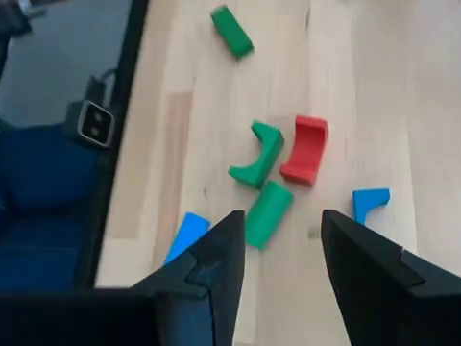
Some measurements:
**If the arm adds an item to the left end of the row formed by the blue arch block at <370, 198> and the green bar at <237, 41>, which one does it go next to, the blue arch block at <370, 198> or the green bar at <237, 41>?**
the green bar

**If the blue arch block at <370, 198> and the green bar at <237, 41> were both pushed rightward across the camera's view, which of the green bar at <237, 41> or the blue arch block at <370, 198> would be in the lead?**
the blue arch block

